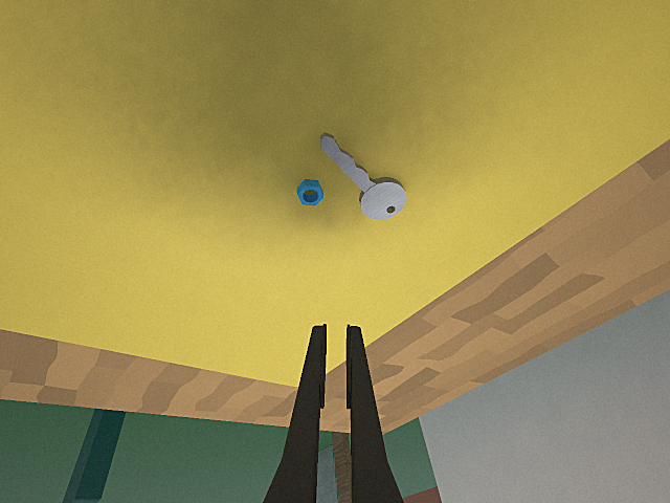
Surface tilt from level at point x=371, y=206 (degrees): 0 degrees
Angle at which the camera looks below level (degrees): 44 degrees
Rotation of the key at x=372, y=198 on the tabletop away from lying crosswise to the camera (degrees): 42 degrees
